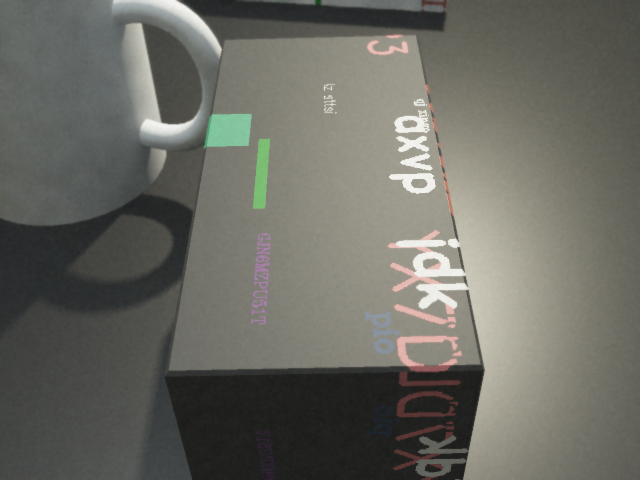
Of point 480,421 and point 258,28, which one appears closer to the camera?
point 480,421

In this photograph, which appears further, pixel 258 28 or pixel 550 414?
pixel 258 28

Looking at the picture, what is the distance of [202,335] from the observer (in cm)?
15.3

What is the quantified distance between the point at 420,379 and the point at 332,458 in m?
0.033

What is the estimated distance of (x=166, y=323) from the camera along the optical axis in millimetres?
251

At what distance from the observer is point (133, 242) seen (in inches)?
11.01

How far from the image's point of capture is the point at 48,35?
240mm

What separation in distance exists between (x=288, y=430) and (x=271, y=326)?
2.3 cm

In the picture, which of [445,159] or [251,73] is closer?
[251,73]

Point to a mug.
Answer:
(88, 104)

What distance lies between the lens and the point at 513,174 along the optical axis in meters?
0.303

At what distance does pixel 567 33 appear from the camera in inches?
15.09

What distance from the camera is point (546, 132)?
1.059ft

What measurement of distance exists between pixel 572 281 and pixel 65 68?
0.182 metres

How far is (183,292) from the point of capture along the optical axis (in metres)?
0.162

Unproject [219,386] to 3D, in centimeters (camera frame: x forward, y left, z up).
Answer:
(14.9, 1.9, -2.8)

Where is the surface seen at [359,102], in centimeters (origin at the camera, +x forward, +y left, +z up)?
(21.2, -1.1, 3.8)

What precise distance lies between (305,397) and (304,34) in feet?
0.896
